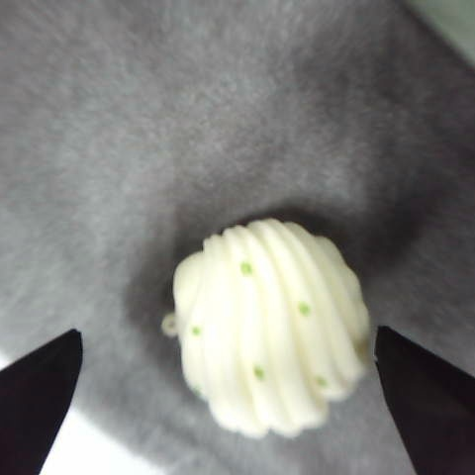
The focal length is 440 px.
Q: in the gripper's frame, how should the end effector translate to align with the ridged bun at (270, 322)? Answer in a sentence.
In the plane normal to the approach direction, the tool must move to align with the ridged bun at (270, 322) by 0.3 inches right and 0.6 inches up.
Depth reading at the ridged bun at (270, 322)? Answer in a sentence.
Relative to the camera, the ridged bun at (270, 322) sits at a depth of 4.1 inches.
